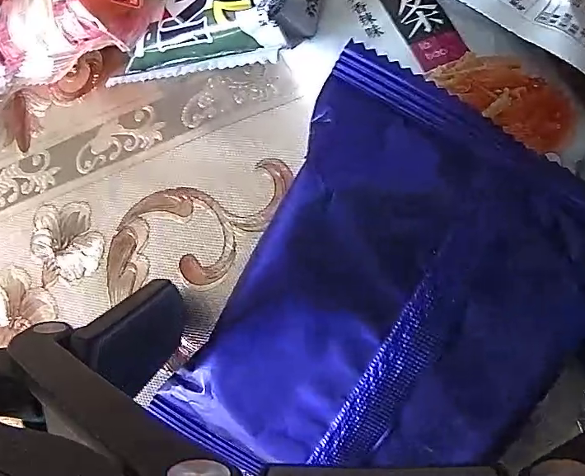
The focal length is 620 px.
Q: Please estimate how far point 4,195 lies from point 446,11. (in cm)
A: 14.0 centimeters.
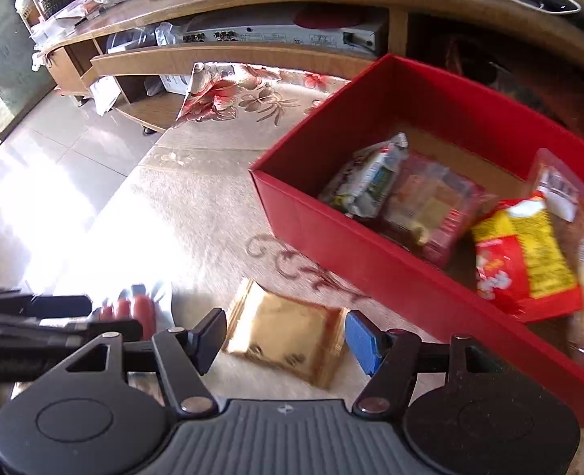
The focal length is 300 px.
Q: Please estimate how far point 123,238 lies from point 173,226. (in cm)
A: 5.4 centimeters.
